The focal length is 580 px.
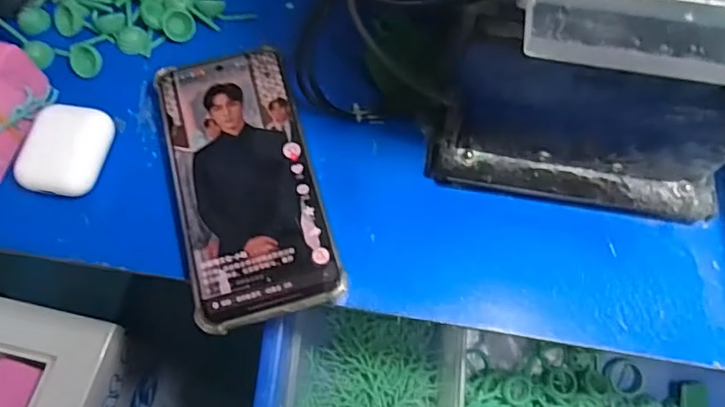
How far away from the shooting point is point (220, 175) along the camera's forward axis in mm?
319

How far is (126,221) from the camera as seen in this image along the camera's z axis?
318 millimetres

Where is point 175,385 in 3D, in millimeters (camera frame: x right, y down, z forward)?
(-195, 189, 603)

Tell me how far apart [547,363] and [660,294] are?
0.435 ft

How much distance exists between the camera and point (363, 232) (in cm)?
31.5

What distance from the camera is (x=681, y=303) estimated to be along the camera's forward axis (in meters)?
0.305

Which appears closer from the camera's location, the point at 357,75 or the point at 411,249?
the point at 411,249

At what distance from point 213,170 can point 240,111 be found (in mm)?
39

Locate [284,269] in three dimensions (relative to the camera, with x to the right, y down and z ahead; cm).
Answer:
(-4.0, 3.4, 29.9)

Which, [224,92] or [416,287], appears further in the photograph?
[224,92]

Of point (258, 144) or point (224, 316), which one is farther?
point (258, 144)

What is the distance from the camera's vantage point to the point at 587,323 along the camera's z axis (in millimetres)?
299

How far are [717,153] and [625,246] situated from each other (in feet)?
0.217

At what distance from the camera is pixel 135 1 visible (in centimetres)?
37.6

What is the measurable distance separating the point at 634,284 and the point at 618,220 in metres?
0.038

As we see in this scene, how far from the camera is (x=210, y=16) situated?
0.376 m

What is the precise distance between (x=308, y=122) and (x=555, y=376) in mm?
255

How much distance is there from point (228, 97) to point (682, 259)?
0.272m

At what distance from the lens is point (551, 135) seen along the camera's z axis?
298 millimetres

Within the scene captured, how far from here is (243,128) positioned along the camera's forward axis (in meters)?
0.331

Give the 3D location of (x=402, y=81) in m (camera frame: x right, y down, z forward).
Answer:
(0.023, -0.070, 0.331)
